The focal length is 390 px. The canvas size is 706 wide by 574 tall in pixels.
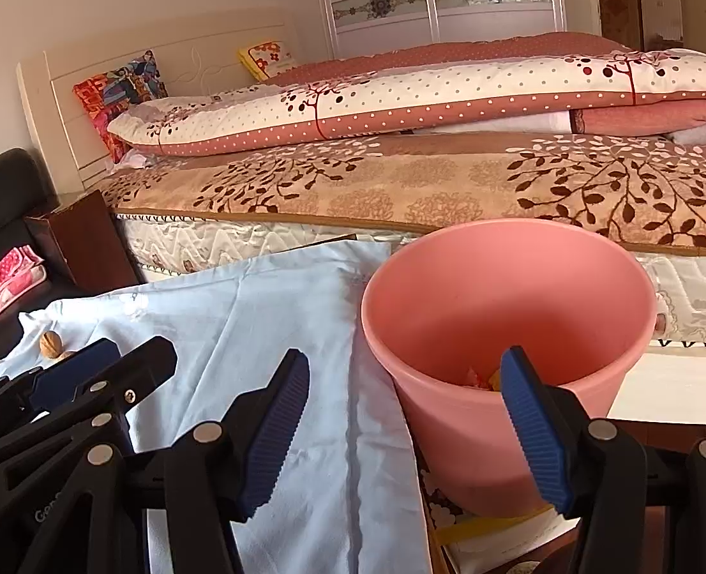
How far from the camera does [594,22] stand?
6.427ft

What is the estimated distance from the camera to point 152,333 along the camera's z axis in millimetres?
387

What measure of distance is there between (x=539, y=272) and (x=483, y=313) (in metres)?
0.074

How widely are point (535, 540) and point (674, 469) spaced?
21.51 inches

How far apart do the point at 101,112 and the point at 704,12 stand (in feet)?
11.461

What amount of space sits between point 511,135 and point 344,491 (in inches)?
24.24

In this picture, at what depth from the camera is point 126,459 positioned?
81 mm

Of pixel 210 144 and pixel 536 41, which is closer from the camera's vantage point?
pixel 210 144

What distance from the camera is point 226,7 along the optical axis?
1.716 m

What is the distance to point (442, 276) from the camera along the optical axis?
14.74 inches

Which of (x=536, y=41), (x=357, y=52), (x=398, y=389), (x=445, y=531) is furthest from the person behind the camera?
(x=357, y=52)

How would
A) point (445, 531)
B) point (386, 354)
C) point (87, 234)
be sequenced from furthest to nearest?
point (87, 234) > point (445, 531) > point (386, 354)

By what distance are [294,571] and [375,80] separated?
78.6cm

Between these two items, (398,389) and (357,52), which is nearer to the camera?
(398,389)

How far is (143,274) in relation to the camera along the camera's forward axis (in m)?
1.063

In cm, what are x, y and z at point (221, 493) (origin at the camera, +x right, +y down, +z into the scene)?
(-2.9, 4.4, 7.3)

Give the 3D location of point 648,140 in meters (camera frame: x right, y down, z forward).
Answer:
(0.499, -0.247, 0.498)

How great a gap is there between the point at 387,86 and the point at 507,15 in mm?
2064

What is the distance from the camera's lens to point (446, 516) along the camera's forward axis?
355 millimetres

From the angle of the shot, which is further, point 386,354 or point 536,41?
point 536,41

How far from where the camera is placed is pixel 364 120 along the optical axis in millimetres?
725

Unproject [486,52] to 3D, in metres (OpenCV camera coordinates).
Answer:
(0.464, -0.852, 1.182)

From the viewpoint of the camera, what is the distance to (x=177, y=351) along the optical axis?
357 mm
